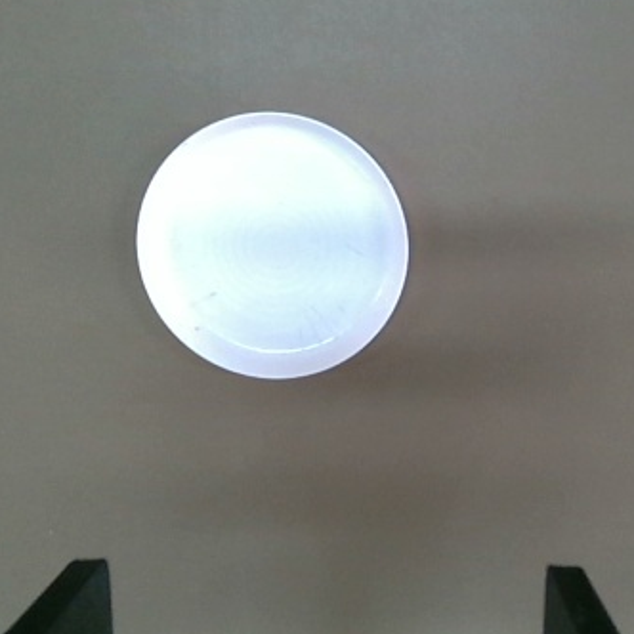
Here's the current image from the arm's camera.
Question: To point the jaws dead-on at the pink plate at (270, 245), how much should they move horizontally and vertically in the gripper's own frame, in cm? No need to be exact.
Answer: left by 6, then up by 7

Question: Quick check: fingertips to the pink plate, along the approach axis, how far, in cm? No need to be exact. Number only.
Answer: 37

